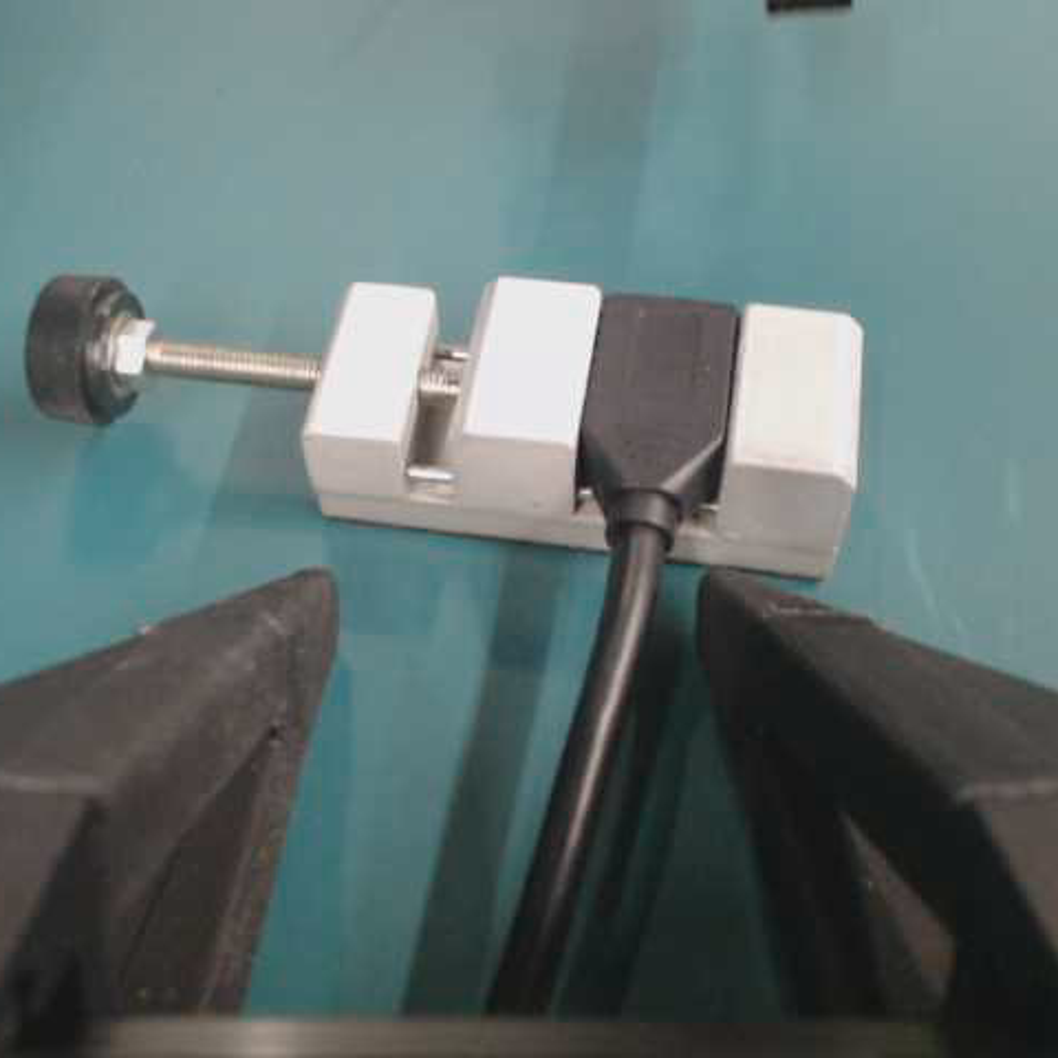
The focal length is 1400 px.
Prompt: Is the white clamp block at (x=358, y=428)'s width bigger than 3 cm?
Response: No

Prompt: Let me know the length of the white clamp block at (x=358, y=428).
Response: Looks like 2.8 cm.

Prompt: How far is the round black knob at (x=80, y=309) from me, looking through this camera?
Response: Roughly 17.1 cm from the viewpoint.

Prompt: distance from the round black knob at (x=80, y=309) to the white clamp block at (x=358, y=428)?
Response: About 3.7 cm, straight-line.

